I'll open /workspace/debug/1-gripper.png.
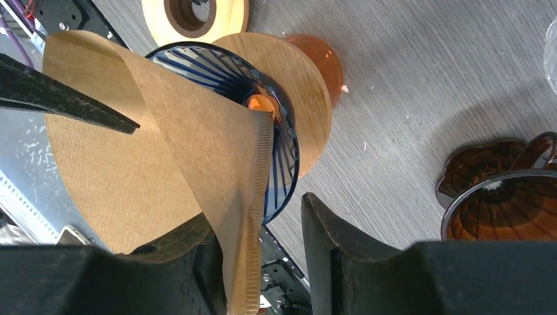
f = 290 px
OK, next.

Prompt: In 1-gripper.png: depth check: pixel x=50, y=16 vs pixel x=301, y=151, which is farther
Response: pixel x=50, y=16

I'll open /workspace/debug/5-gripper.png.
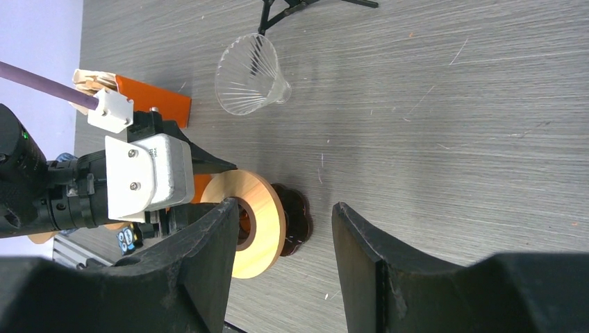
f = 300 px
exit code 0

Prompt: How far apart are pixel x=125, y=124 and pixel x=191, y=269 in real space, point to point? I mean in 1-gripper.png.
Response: 7.7 centimetres

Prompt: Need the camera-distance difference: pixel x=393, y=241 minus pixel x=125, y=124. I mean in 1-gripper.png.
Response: 23.0 centimetres

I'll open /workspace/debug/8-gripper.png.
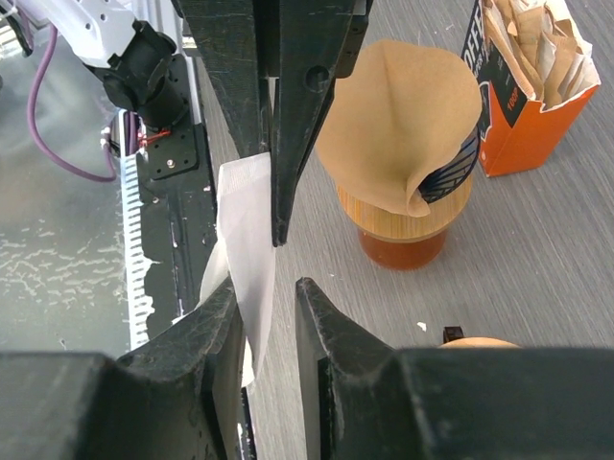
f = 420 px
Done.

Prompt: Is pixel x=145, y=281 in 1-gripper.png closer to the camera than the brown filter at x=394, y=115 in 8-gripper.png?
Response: yep

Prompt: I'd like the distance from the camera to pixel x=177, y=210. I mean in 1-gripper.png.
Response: 14.4 centimetres

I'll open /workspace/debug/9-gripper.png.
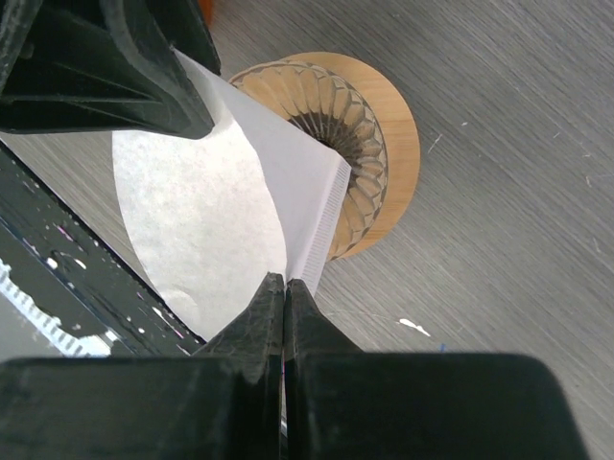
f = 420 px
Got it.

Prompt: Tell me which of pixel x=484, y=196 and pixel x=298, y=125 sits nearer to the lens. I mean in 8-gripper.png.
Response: pixel x=298, y=125

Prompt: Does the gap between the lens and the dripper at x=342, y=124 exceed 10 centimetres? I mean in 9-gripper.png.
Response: yep

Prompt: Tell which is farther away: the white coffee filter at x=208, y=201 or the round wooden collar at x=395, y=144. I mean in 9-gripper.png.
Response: the round wooden collar

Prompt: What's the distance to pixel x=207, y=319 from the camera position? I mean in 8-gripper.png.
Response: 9.9 centimetres

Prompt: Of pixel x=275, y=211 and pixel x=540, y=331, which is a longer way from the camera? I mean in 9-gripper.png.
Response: pixel x=540, y=331

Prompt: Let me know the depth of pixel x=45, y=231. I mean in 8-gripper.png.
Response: 55.5 centimetres

